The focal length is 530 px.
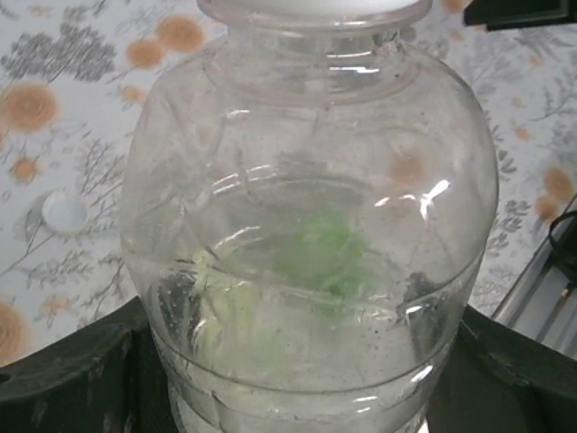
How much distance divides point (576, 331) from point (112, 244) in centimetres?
41.6

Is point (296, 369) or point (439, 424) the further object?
point (439, 424)

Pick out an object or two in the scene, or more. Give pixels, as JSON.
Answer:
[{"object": "unlabelled bottle", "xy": [310, 254]}]

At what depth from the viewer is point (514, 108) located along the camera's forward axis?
0.573 meters

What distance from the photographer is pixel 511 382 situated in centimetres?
7.3

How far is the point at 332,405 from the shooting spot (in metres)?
0.079

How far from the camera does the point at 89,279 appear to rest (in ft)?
1.206

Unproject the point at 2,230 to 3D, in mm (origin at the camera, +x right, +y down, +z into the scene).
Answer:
(-196, 10, 362)

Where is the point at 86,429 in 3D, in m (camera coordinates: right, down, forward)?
(-0.030, 0.032, 0.078)

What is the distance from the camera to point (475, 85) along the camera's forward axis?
0.566 m

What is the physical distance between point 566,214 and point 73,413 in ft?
1.815

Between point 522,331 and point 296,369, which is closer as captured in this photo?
point 296,369

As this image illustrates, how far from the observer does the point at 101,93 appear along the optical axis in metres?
0.425

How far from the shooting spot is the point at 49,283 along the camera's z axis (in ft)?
1.177

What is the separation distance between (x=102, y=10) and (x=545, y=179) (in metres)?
0.461

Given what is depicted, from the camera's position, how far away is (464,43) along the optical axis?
1.928 ft

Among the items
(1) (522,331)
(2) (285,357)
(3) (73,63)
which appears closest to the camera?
(2) (285,357)

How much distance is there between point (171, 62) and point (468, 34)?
34.6cm
